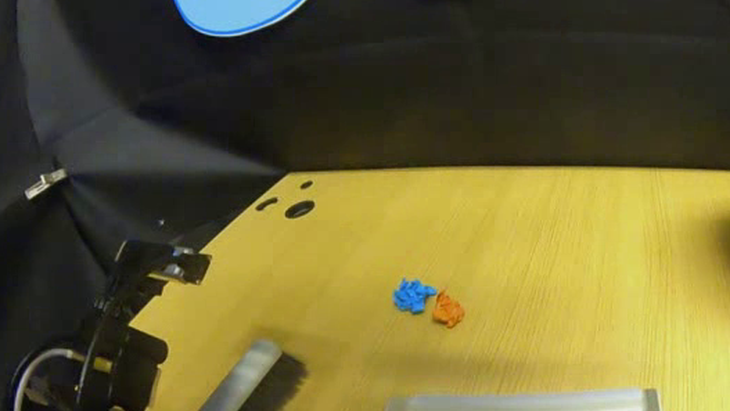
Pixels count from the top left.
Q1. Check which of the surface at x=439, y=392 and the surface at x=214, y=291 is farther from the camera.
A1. the surface at x=214, y=291

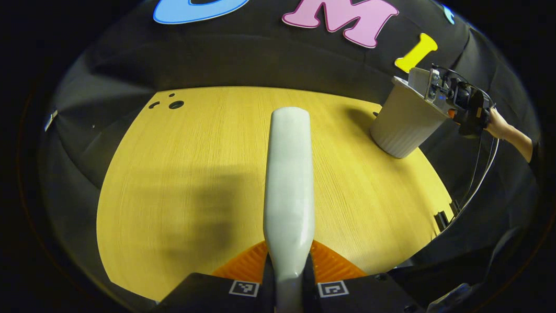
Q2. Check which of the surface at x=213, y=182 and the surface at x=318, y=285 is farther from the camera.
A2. the surface at x=213, y=182

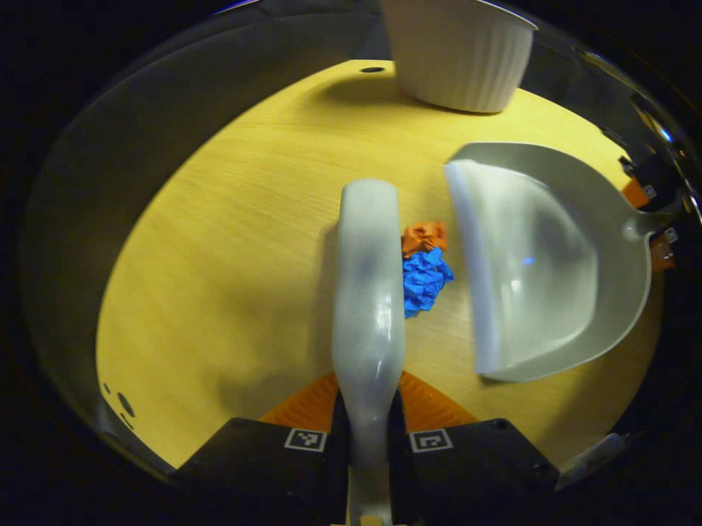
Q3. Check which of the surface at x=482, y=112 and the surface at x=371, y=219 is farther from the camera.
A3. the surface at x=482, y=112

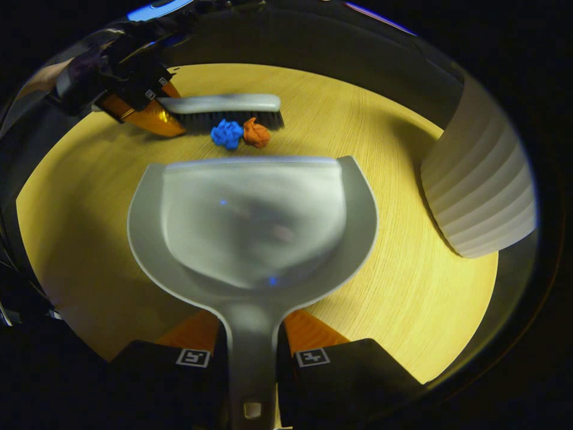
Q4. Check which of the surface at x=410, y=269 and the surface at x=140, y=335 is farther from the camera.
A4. the surface at x=410, y=269

